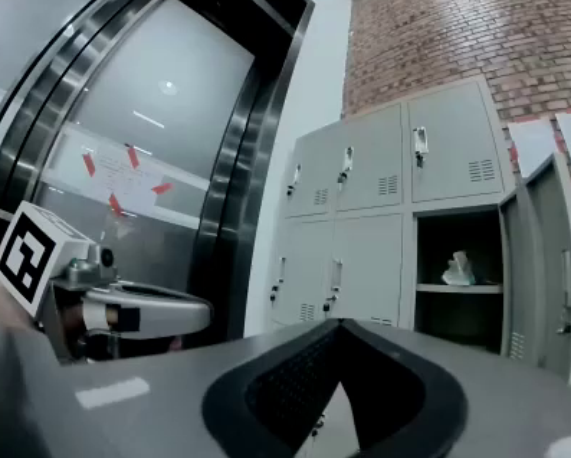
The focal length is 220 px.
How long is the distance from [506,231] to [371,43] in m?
1.946

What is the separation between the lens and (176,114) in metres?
0.943

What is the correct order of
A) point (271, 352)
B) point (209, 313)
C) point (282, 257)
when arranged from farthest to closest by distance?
point (282, 257) → point (209, 313) → point (271, 352)

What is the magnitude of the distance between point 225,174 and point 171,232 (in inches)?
14.64

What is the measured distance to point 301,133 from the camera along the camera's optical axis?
1156mm

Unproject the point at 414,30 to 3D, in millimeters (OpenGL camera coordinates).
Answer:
(894, 1559, -1095)

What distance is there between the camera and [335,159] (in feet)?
2.772

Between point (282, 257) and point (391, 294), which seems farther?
point (282, 257)

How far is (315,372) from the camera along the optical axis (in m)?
0.082

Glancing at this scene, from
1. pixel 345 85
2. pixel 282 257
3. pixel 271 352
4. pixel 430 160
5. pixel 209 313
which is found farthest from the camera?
pixel 345 85

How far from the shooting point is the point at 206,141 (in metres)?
1.043

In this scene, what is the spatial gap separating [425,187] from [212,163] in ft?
3.126

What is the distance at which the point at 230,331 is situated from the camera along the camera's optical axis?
85.8cm

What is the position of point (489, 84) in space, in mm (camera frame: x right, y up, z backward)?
(1034, 789, -674)

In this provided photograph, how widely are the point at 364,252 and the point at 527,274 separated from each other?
45.4 centimetres

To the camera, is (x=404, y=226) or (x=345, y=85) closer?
(x=404, y=226)

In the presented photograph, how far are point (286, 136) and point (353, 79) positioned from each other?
3.098 feet

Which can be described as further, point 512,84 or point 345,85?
point 345,85

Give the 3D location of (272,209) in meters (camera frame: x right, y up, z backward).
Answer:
(-0.061, 0.089, -1.021)

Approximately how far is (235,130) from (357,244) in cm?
89.5

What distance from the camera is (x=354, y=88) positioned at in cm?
142.1

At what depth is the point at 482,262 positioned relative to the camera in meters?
0.577

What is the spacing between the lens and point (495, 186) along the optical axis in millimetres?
383
